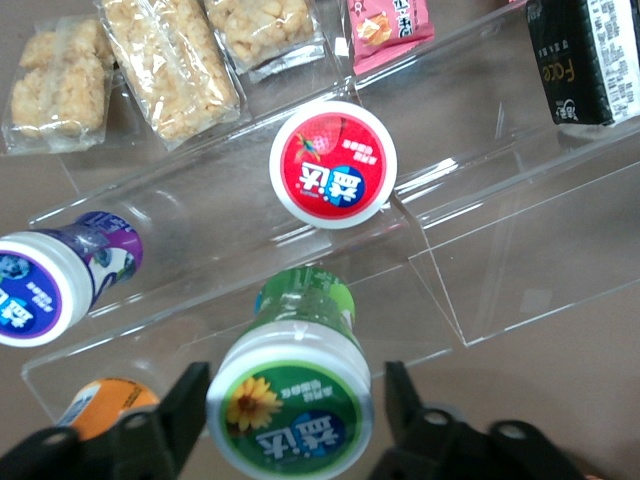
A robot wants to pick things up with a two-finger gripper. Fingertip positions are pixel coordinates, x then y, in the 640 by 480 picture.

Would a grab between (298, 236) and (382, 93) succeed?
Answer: Yes

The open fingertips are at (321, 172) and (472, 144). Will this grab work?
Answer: No

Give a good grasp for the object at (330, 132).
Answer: [[259, 184], [407, 143]]

